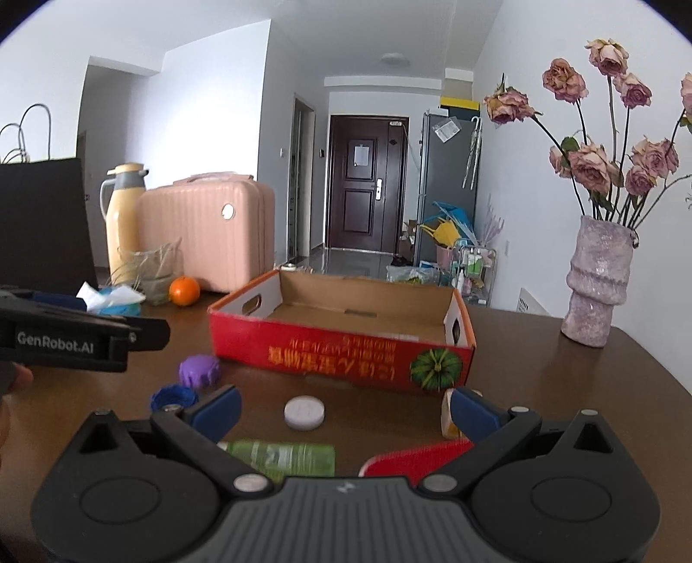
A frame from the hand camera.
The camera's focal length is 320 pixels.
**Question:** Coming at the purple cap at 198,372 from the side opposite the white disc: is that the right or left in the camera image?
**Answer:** left

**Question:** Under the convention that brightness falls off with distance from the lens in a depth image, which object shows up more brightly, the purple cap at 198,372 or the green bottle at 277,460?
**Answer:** the green bottle

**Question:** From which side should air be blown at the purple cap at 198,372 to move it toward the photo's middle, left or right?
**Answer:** left

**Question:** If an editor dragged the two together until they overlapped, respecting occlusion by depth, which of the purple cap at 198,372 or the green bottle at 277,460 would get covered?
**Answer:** the purple cap

